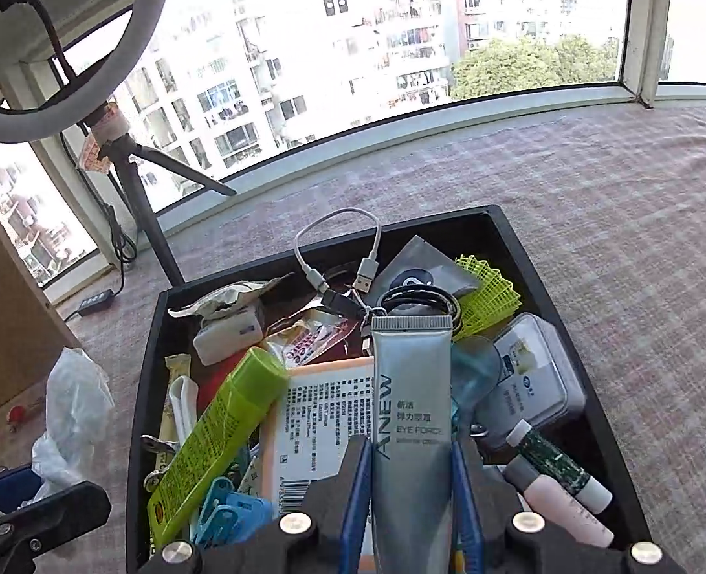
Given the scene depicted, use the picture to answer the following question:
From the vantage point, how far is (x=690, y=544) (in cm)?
14.4

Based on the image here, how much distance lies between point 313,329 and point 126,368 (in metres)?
0.240

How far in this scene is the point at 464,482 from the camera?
0.089 m

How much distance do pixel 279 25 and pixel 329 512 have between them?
506 millimetres

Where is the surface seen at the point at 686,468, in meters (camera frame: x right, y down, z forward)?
(0.225, 0.117, 0.179)

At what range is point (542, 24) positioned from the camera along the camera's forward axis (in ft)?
1.511

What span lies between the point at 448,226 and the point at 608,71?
0.537 meters

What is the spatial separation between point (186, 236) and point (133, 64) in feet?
0.834

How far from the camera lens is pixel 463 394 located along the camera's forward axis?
201 mm

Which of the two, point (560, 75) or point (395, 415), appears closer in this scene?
point (395, 415)

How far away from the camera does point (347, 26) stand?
1.412 feet

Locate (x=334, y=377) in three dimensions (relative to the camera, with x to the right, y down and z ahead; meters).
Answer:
(-0.010, 0.045, 0.199)

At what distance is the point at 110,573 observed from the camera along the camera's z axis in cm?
22.4

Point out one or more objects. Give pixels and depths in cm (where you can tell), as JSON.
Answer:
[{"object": "tripod", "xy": [47, 22]}, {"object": "white USB cable", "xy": [366, 273]}, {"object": "pink checked tablecloth", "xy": [701, 300], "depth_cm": 26.0}, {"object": "green tube", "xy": [215, 430], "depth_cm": 19.5}, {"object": "silver ANEW cream tube", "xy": [410, 430], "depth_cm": 11.6}]

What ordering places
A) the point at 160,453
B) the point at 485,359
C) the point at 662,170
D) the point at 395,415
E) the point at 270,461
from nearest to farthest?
the point at 395,415, the point at 270,461, the point at 485,359, the point at 160,453, the point at 662,170

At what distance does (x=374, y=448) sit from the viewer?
114 mm

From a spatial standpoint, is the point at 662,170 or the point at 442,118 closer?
the point at 662,170

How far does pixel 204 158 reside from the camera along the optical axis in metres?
0.496
